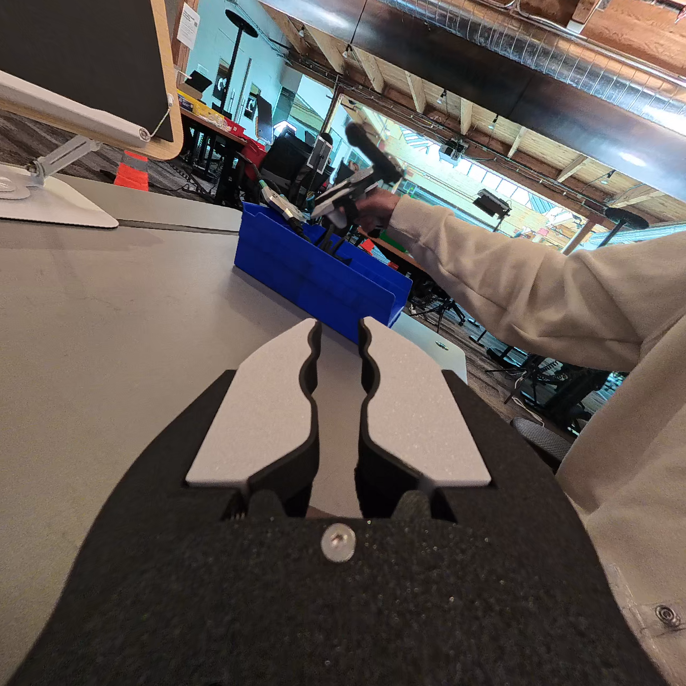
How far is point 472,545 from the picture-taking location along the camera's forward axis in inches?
1.92

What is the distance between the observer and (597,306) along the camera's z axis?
427 millimetres

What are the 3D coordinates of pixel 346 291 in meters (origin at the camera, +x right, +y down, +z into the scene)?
(0.005, -0.077, 0.428)

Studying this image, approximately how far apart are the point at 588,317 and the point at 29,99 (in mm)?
697

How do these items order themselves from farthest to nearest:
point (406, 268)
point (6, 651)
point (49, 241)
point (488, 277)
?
point (406, 268) > point (488, 277) > point (49, 241) > point (6, 651)

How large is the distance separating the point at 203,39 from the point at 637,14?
5.762 metres

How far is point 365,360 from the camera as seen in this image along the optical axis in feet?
0.332

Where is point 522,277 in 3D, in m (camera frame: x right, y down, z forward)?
(0.304, -0.111, 0.486)

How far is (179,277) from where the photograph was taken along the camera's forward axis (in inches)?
14.87

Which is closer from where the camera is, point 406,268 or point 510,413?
point 406,268

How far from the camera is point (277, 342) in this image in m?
0.107

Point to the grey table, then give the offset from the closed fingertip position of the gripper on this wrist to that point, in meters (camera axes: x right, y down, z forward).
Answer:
(111,334), offset (-0.198, 0.002, 0.105)

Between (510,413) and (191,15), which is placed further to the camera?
(191,15)

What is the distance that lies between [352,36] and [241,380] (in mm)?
5348

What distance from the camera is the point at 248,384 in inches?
3.48

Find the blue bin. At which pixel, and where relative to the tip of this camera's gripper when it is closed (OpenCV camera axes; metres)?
[315,282], offset (-0.041, -0.083, 0.299)

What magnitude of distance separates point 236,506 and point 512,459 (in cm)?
6.3

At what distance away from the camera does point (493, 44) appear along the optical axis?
2.848 meters

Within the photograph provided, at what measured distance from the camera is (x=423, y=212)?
21.09 inches
